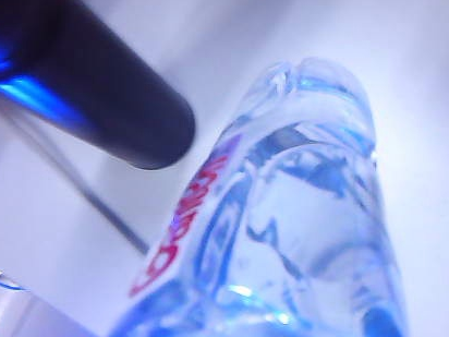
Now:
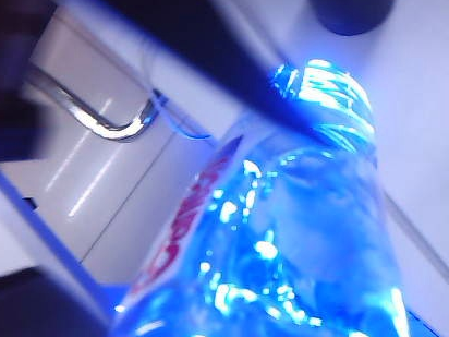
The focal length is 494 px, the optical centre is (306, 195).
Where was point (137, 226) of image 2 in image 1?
out of view
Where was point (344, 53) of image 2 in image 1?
[156, 186]
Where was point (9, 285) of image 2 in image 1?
moved
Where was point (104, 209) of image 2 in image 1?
out of view
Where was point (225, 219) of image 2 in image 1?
moved
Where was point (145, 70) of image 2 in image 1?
out of view
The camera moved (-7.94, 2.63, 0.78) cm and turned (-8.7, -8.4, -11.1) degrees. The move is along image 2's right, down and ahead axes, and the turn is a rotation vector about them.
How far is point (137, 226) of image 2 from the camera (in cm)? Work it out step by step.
In image 1: out of view, so can't triangulate
Depth ≈ 121.8 cm
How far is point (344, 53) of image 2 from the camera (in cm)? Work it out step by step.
In image 1: (156, 186)
Lens distortion: small
Without the rotation = (156, 186) rotated by (8.7, 8.4, 11.1) degrees = (242, 90)
Disparity in x = 242 − 344 = -102 px
Pixels from centre = 242 − 306 = -64 px
Depth = (focal length × move right − pixels from centre × move ahead) ÷ disparity = (494 × (-7.94) − (-64) × 0.78) ÷ (-102) = (-3922.36 − (-49.92)) ÷ (-102) = -3872.44 ÷ (-102) = 38.0 cm
